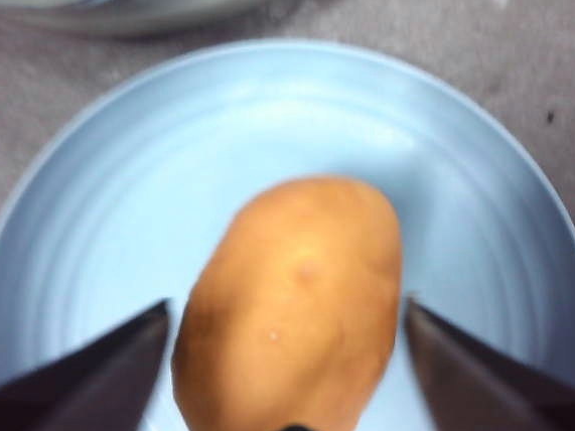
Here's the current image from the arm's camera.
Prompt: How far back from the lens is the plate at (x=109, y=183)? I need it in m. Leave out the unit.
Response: 0.170

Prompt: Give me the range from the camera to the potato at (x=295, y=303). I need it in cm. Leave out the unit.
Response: 10.6

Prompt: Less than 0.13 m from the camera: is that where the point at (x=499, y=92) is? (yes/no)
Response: No.

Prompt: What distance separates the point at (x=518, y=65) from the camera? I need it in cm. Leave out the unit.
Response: 18.4

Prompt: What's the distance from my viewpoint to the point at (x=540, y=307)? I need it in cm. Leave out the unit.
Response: 15.5

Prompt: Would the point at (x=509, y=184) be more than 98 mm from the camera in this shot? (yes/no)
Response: Yes.

